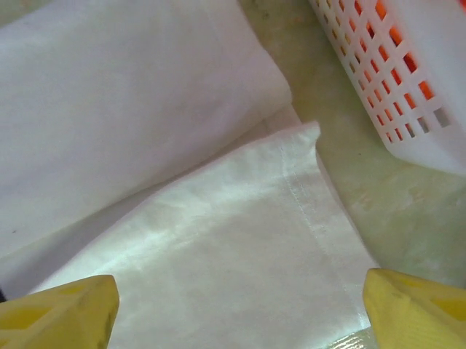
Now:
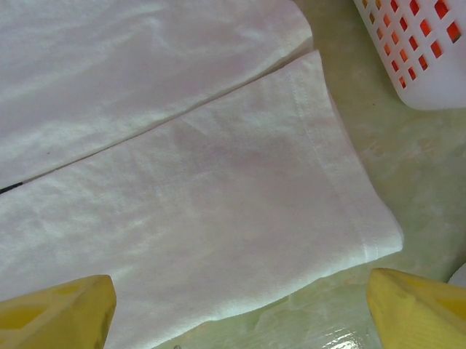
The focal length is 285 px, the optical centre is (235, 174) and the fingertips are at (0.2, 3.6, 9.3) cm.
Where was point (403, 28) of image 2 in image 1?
[386, 91]
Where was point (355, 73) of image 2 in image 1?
[338, 121]
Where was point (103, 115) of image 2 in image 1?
[68, 187]
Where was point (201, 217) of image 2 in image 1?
[184, 290]
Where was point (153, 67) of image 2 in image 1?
[122, 128]
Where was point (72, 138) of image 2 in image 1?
[38, 214]
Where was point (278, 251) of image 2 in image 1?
[268, 325]
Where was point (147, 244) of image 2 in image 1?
[128, 323]
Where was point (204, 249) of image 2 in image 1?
[191, 325]
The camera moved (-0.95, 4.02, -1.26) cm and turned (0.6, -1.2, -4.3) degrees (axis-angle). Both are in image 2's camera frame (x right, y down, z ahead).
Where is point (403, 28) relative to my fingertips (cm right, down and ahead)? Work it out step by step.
In image 1: (386, 91)
Lens distortion: small
Without the rotation = (386, 91) rotated by (-0.6, 1.2, 4.3) degrees = (399, 105)
Disparity in y = 105 − 28 = 77 px
Pixels from centre = 105 − 174 = -69 px
Depth = (focal length × move down − pixels from centre × move ahead) / disparity = (285 × 4.02 − (-69) × (-1.26)) / 77 = (1145.7 − 86.94) / 77 = 1058.76 / 77 = 13.8 cm
Right of the camera ≈ 8.3 cm
Down from the camera ≈ -7.2 cm
Offset = (right, down, depth) − fingertips = (8.3, -7.2, 13.8) − (0.2, 3.6, 9.3) = (8.1, -10.8, 4.5) cm
Is that point where the fingertips would close? no
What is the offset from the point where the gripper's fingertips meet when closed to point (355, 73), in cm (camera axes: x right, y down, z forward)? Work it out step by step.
In image 1: (338, 121)
Lens distortion: small
Without the rotation = (338, 121) rotated by (-0.6, 1.2, 4.3) degrees = (348, 132)
Disparity in y = 132 − 73 = 59 px
Pixels from centre = 132 − 174 = -42 px
Depth = (focal length × move down − pixels from centre × move ahead) / disparity = (285 × 4.02 − (-42) × (-1.26)) / 59 = (1145.7 − 52.92) / 59 = 1092.78 / 59 = 18.5 cm
Right of the camera ≈ 8.0 cm
Down from the camera ≈ -6.7 cm
Offset = (right, down, depth) − fingertips = (8.0, -6.7, 18.5) − (0.2, 3.6, 9.3) = (7.8, -10.3, 9.2) cm
Is that point where the fingertips would close? no
